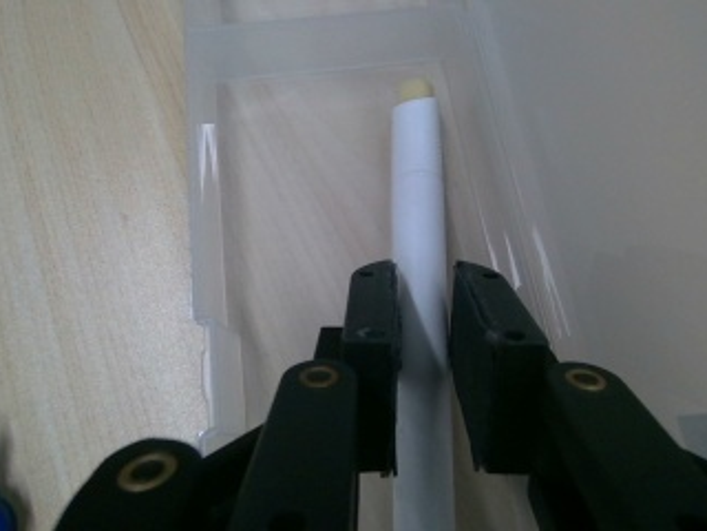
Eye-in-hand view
Using depth, how far is the white pen @ (x=416, y=189) from point (x=14, y=436) (m)?
0.104 metres.
Using depth, how far is point (x=361, y=233) from point (x=169, y=180) (m)?
0.053 metres.
Using depth, how far is point (x=522, y=262) from point (x=184, y=120) (m)?
0.100 metres.
Using depth, how far is point (x=157, y=118) from point (x=222, y=308) (m)?
0.059 metres.
What's the camera depth reading for the white pen @ (x=416, y=189) (m)?
0.094 metres.
